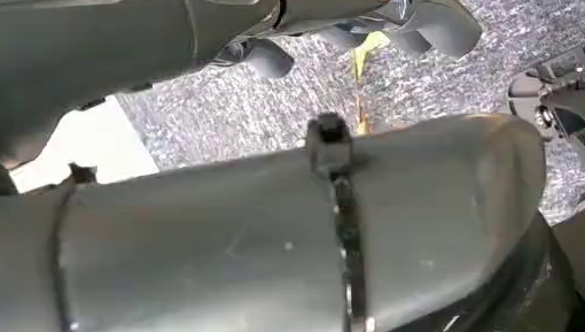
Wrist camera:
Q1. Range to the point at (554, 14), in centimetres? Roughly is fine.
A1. 54 centimetres

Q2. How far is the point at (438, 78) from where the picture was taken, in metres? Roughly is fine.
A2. 0.67 metres

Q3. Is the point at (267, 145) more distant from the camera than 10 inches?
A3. Yes

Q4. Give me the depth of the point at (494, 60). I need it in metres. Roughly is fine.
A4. 0.60 metres

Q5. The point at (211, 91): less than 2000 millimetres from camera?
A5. Yes

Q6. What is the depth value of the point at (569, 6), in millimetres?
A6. 522 millimetres

